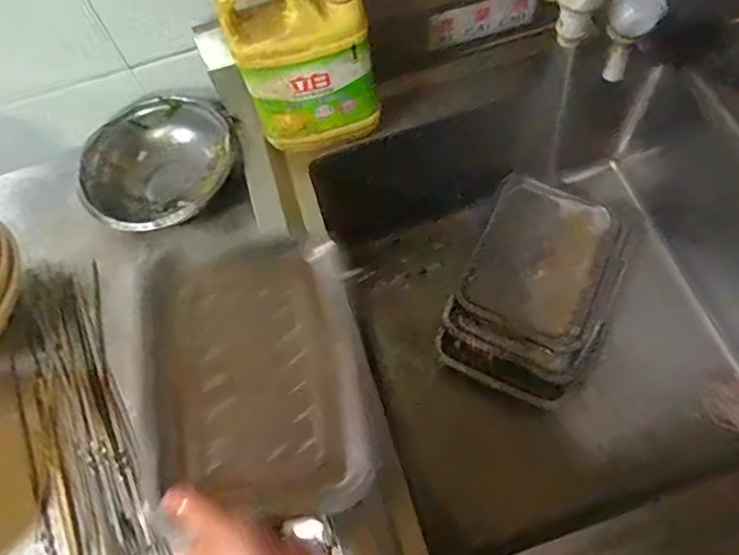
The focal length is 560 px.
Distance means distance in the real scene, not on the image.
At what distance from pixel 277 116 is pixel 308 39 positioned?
0.359ft

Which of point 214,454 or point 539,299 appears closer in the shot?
point 214,454

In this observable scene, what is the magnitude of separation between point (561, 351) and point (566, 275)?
12.4 centimetres

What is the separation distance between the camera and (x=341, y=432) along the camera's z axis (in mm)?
515

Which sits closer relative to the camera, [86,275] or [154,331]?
[154,331]

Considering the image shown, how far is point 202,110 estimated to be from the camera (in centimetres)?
77.7

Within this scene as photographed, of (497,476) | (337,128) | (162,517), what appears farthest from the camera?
(497,476)

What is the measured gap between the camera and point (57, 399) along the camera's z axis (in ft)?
2.196

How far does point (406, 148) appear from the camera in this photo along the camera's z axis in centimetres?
88.8

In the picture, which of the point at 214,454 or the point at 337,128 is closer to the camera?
the point at 214,454

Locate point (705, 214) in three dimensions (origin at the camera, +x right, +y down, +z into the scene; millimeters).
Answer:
(500, -94, 821)

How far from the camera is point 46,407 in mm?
668

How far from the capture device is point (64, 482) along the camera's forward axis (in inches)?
24.68

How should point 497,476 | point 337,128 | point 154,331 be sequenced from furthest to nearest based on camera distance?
point 497,476 → point 337,128 → point 154,331

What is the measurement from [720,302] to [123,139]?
0.905m

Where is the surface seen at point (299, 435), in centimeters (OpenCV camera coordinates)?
(-6.3, 14.4, 51.4)

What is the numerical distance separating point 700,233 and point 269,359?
2.257 ft

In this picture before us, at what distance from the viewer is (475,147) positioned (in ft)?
2.839

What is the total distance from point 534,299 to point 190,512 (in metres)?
0.604

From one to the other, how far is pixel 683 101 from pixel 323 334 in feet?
2.100

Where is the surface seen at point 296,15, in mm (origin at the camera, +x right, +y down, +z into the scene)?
(-77, -274, 584)

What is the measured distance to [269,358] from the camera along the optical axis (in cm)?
52.8

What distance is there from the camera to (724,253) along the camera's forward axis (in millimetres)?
792
